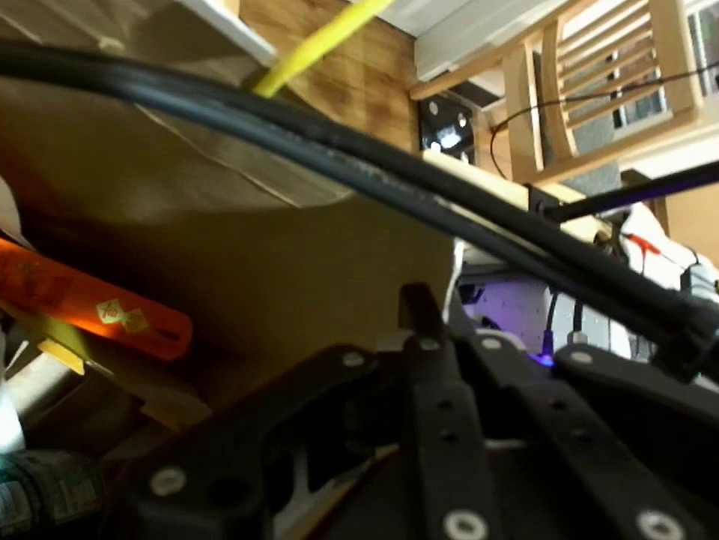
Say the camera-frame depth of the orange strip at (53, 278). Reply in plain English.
Roughly 0.23 m.

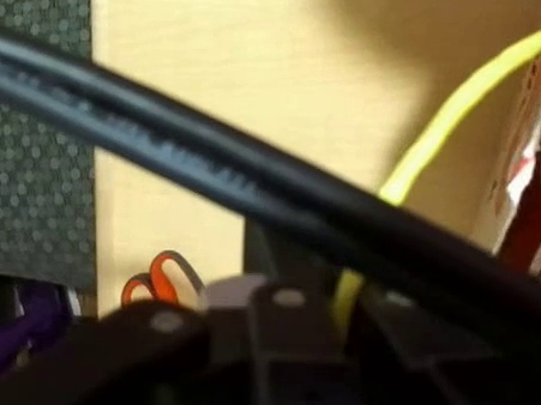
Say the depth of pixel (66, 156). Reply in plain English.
Roughly 1.05 m.

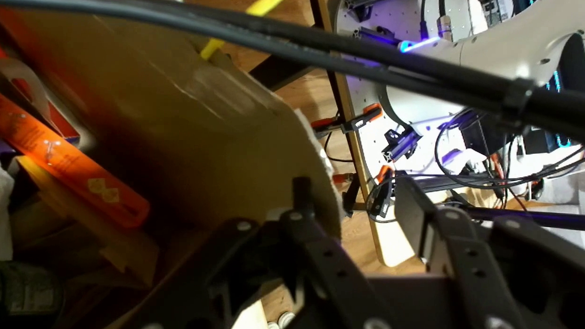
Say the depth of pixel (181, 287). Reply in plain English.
Roughly 0.09 m.

